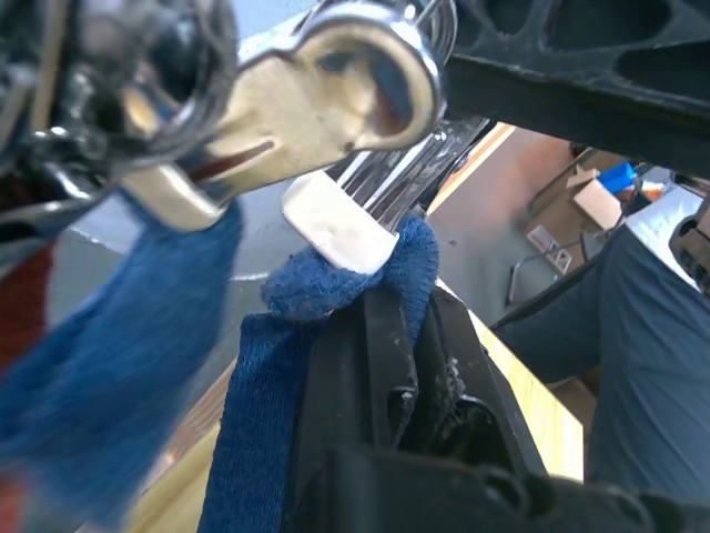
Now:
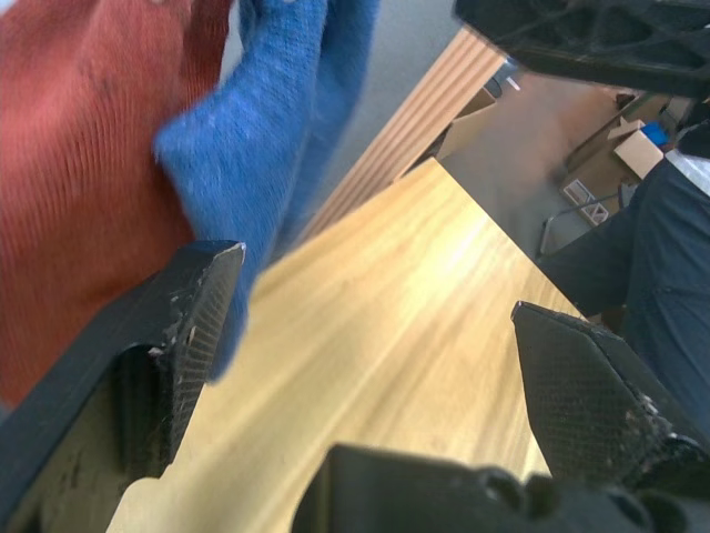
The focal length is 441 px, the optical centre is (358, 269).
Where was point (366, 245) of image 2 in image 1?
hidden
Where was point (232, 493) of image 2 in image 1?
out of view
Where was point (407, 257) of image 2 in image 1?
hidden
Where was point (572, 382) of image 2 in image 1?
on the gripper
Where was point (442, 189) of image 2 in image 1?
hidden
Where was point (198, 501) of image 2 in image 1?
out of view
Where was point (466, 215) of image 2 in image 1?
hidden
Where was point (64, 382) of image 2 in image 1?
on the gripper
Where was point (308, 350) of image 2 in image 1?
hidden
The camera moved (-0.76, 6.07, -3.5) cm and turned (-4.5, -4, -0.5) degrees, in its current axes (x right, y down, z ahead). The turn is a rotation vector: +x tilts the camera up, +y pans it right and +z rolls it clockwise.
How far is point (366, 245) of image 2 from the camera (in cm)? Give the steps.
Same point in image 1: hidden, so can't triangulate
Depth ≈ 36.9 cm
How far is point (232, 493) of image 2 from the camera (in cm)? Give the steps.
Same point in image 1: out of view, so can't triangulate
Depth ≈ 21.8 cm
